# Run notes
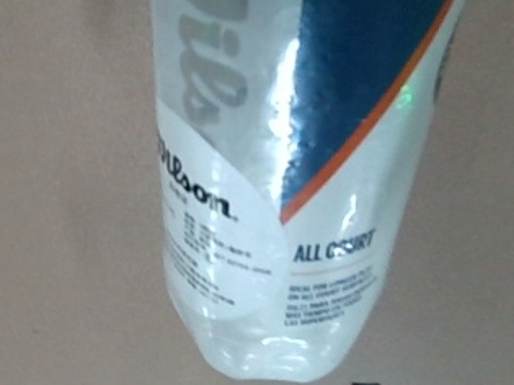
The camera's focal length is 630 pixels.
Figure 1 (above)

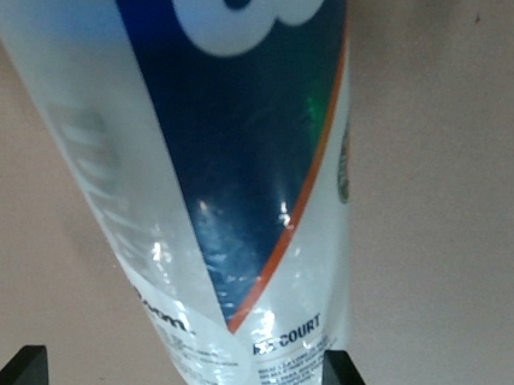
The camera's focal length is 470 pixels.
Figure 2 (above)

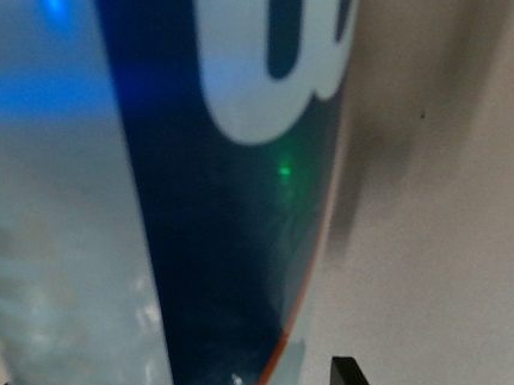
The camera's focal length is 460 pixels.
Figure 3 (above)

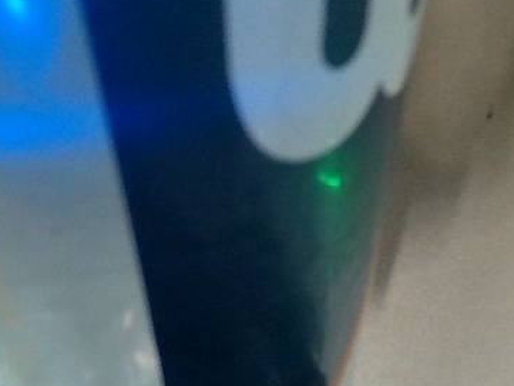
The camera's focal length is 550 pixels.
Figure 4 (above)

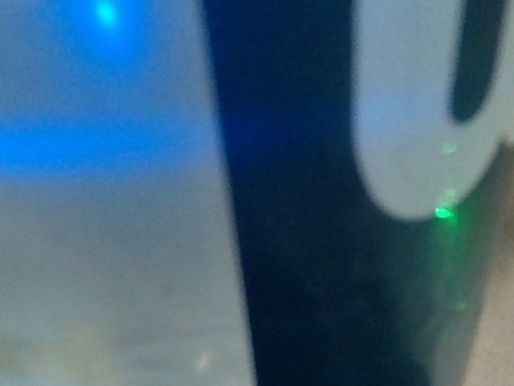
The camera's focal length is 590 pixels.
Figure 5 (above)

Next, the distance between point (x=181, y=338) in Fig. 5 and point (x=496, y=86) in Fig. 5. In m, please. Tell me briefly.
Looks like 0.08 metres.

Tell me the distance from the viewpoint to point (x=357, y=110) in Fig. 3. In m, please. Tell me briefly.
Depth: 0.13 metres.

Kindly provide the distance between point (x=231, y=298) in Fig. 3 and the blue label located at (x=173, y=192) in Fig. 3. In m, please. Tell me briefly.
They're about 0.03 metres apart.

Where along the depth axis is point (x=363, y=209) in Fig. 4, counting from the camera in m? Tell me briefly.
Maybe 0.14 metres.

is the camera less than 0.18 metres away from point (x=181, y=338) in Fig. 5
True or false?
True

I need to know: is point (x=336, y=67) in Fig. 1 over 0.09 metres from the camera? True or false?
True

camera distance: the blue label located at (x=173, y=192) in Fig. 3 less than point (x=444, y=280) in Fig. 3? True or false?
True

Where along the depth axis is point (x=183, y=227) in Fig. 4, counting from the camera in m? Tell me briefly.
I'd say 0.11 metres.

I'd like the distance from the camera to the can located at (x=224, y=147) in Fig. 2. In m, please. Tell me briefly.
Looks like 0.09 metres.

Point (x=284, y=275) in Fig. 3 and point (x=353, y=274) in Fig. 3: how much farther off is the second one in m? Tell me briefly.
Estimated 0.03 metres.

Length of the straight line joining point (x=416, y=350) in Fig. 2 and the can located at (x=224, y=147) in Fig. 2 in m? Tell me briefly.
I get 0.25 metres.

